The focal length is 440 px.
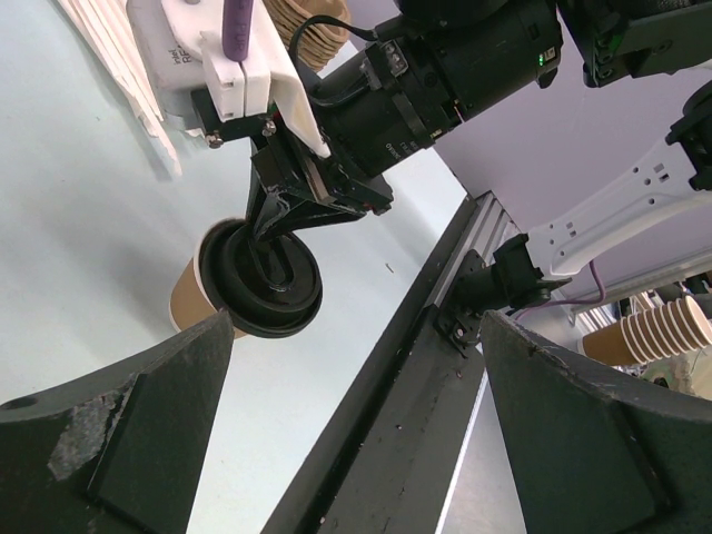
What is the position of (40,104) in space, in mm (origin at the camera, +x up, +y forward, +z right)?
(136, 351, -260)

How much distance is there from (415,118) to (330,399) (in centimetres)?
29.5

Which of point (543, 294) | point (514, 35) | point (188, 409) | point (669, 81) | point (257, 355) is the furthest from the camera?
point (669, 81)

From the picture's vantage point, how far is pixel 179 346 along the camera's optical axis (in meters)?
0.110

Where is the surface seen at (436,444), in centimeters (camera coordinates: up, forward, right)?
(-19.4, 48.4, 8.6)

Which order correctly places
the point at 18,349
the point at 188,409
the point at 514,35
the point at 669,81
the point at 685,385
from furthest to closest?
1. the point at 685,385
2. the point at 669,81
3. the point at 18,349
4. the point at 514,35
5. the point at 188,409

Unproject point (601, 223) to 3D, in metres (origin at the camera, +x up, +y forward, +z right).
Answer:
(0.049, 0.450, 0.252)

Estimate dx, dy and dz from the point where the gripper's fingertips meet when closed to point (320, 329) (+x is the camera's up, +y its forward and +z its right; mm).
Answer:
(-43, 299, -38)

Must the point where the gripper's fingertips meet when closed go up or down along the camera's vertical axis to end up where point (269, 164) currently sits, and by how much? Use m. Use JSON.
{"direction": "up", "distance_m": 0.069}

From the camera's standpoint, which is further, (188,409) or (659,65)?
(659,65)

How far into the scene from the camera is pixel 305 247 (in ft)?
1.080

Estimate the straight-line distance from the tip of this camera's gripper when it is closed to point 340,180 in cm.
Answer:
9.1

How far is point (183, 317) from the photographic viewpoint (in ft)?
1.077

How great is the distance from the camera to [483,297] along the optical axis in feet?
1.971

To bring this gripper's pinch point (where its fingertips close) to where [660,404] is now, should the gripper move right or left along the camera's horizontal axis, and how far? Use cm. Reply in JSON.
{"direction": "right", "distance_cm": 5.1}

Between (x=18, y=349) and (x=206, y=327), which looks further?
(x=18, y=349)

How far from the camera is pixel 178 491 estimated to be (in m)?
0.106

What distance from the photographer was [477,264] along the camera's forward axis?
2.302ft

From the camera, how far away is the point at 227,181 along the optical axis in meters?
0.445

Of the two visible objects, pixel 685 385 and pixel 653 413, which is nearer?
pixel 653 413

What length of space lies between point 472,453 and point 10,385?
0.456 meters

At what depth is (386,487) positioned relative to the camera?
41.6 centimetres

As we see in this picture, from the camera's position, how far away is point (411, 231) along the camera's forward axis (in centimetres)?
63.3

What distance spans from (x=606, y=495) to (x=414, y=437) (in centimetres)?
41.7

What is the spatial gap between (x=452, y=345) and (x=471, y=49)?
43.3 cm

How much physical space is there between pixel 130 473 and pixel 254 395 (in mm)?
298

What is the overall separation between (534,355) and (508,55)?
0.511 feet
